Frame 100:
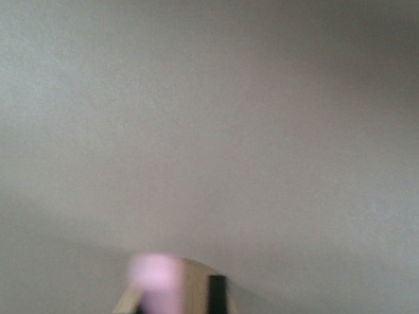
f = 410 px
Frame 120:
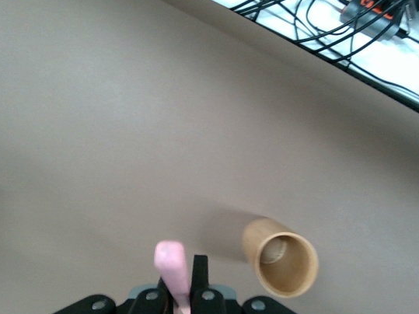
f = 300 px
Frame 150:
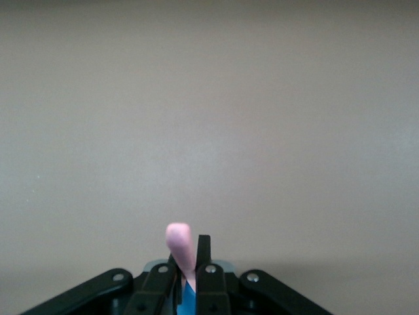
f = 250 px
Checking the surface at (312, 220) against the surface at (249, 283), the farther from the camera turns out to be the surface at (312, 220).
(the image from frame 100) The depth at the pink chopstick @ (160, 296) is 15cm.
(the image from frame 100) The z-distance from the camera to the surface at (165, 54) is 29cm.
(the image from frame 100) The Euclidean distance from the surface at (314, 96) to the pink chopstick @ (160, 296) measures 20cm.
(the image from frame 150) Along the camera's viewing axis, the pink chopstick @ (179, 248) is 11cm out.
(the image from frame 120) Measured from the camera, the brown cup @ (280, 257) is 46cm away.
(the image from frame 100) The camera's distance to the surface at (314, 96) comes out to 29cm.
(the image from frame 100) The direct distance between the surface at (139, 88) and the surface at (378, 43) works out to 18cm.
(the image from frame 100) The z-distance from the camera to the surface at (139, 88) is 29cm.
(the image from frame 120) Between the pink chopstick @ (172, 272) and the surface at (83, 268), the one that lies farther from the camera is the surface at (83, 268).
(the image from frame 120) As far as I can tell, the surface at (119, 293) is 49cm from the camera.
